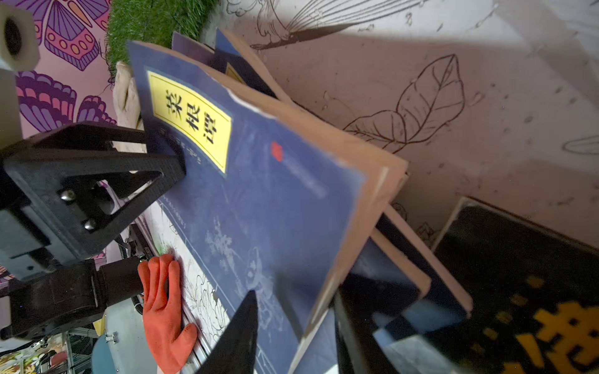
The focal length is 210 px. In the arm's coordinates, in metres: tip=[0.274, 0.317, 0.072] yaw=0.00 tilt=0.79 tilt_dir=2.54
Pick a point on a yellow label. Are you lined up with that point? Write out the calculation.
Yellow label: at (179, 105)
Going straight down, the gripper lands at: (296, 299)
Offset right in the image: about -0.080 m
Offset up in the image: about 0.093 m
Image right, in the arm's axes = (cos(yaw), sin(yaw)) = (cos(0.00), sin(0.00)) = (1.000, 0.000)
Image up, in the arm's axes = (-sin(yaw), cos(yaw)) = (0.000, 1.000)
Move = offset right * image right + offset up * image up = -0.080 * (1.000, 0.000) + 0.093 * (0.000, 1.000) = (-0.080, 0.093) m
Goal = tip + move = (0.274, 0.317) + (-0.080, 0.093) = (0.194, 0.410) m
Length of the move = sqrt((-0.080)^2 + 0.093^2) = 0.123 m
Lined up (within 0.02 m)? 0.123 >= 0.02, so no
